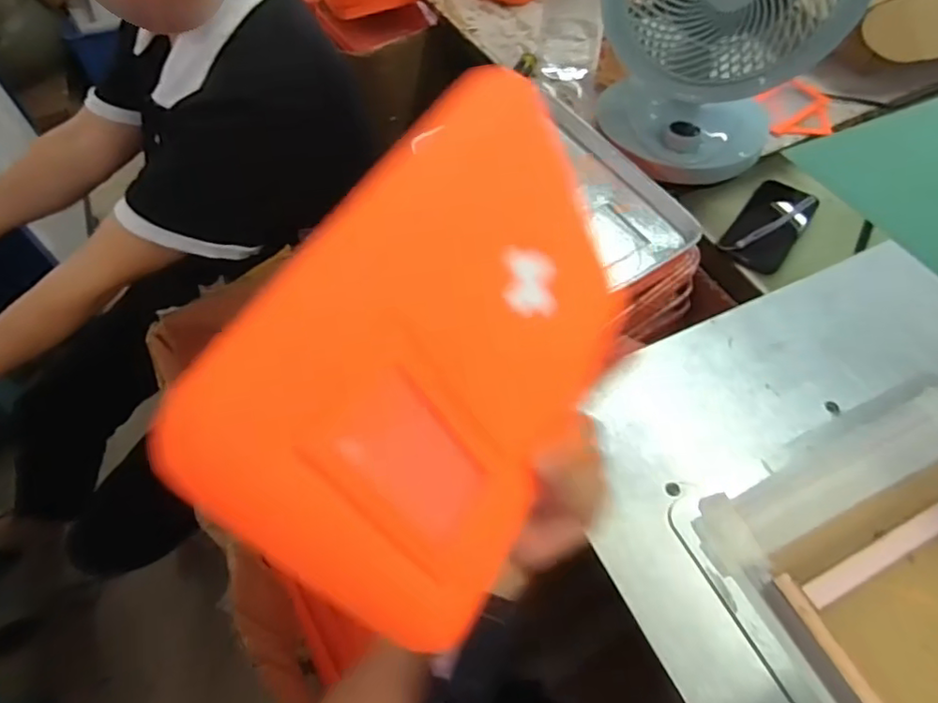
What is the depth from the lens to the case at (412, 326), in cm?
27.7
